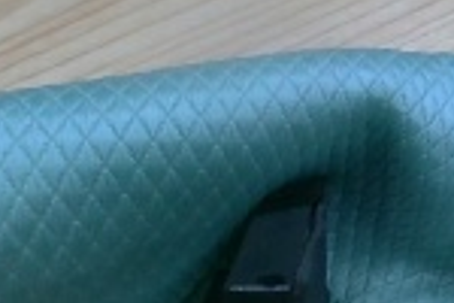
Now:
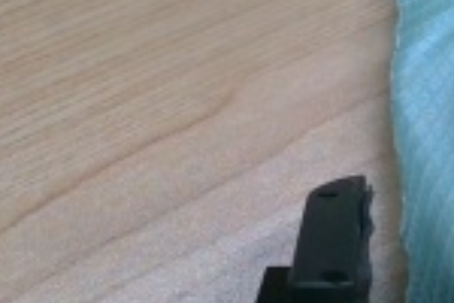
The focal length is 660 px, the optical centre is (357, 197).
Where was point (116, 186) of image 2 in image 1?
out of view
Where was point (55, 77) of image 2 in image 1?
hidden
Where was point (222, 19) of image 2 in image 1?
hidden
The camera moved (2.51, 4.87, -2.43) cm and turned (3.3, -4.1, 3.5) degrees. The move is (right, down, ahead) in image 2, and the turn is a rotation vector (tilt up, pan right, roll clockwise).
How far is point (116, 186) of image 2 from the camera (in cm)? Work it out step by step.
Same point in image 1: out of view, so can't triangulate
Depth ≈ 12.0 cm
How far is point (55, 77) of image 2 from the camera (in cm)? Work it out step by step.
Same point in image 1: hidden, so can't triangulate
Depth ≈ 13.2 cm
